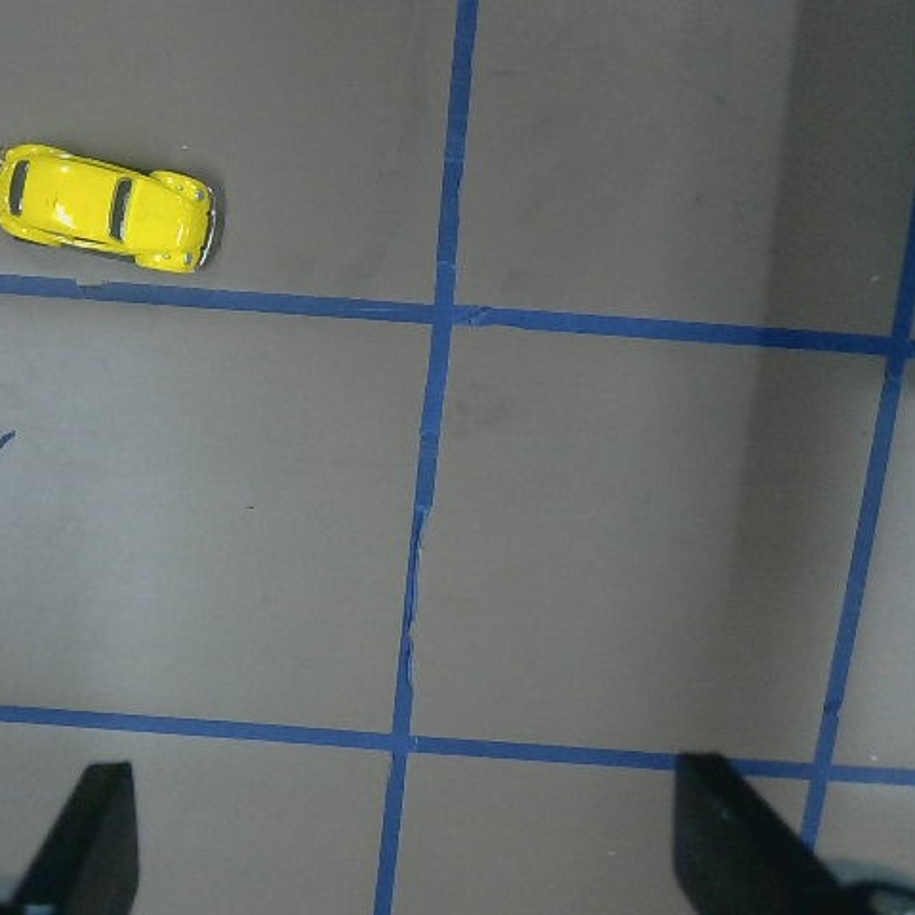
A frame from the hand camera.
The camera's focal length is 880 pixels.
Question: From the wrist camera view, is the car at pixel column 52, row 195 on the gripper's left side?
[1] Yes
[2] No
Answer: [1]

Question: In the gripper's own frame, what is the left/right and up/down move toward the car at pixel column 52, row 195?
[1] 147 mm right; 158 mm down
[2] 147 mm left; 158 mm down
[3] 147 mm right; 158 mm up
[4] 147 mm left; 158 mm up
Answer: [4]

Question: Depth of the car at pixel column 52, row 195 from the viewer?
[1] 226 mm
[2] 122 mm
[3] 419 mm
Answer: [3]

